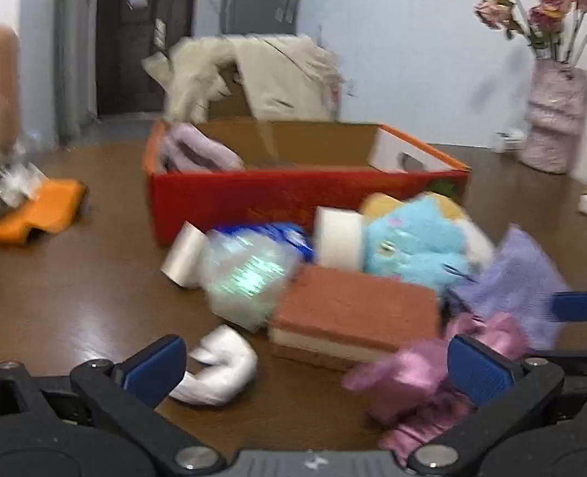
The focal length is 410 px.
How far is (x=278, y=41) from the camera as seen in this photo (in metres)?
1.17

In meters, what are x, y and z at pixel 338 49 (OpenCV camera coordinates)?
(0.237, -1.044, 2.093)

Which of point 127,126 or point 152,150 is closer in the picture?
point 152,150

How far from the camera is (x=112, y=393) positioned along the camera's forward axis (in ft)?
0.26

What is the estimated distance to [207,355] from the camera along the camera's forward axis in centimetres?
23.6

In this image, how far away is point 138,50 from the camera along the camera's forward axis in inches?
160.18

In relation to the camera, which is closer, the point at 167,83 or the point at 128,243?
the point at 128,243

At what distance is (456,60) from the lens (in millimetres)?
1140

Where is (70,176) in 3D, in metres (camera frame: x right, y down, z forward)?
(-0.320, -0.087, 0.519)

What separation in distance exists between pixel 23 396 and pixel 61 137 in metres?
3.96

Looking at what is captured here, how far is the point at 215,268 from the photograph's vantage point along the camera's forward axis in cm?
25.5

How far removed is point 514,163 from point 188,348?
786 millimetres

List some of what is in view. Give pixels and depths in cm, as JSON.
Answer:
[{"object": "orange cloth", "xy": [34, 211], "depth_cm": 38.5}, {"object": "purple cloth", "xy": [520, 286], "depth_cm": 26.6}, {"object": "white roll", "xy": [339, 236], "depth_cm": 29.4}, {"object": "blue plush toy", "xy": [416, 242], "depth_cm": 29.5}, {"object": "red cardboard box", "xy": [265, 200], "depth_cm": 36.4}, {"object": "brown sponge", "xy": [355, 316], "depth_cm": 24.1}]

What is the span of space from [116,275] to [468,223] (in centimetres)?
30.3

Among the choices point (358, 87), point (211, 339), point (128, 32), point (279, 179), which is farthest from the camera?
point (128, 32)

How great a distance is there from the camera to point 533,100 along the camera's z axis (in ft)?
2.36

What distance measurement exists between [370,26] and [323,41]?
0.68m

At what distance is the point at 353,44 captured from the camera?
1.90m
